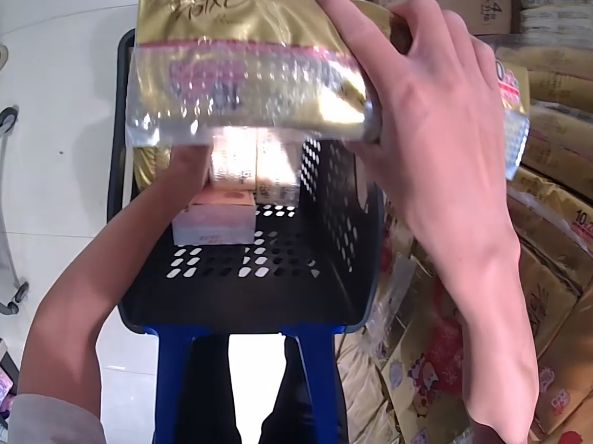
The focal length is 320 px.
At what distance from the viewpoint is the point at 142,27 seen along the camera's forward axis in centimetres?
11.6

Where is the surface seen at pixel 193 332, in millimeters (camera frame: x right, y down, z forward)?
(-152, 167, 434)

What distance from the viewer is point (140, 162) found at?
1.420 ft

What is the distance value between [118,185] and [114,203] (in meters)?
0.03

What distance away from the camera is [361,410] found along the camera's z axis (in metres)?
0.70

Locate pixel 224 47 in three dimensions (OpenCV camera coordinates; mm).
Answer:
(-31, -85, 131)

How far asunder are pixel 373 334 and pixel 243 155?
493 millimetres

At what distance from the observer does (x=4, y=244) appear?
0.87m

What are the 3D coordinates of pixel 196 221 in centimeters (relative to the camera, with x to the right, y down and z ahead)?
(-17.7, -0.3, 53.9)

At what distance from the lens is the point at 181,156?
376mm

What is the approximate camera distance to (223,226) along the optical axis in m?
0.57

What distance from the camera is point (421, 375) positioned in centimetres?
49.4

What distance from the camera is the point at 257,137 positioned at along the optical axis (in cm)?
59.9

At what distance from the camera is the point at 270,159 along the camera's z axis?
24.49 inches
